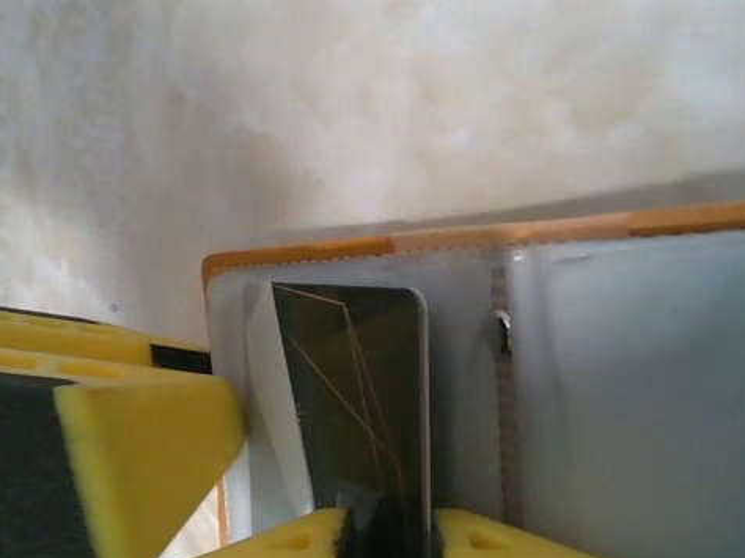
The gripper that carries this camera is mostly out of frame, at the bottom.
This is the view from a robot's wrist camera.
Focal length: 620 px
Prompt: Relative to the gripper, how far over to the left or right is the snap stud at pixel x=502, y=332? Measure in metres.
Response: right: 0.015 m

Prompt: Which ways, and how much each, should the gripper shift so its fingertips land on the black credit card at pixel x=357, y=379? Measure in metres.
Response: left: 0.006 m, up: 0.019 m, forward: 0.016 m

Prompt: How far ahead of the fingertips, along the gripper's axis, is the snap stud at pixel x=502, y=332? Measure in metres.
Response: 0.008 m

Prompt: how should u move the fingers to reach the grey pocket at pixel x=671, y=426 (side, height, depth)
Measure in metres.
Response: right: 0.033 m, up: 0.028 m, back: 0.009 m

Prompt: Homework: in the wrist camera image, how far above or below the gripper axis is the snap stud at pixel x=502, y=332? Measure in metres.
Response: up: 0.031 m

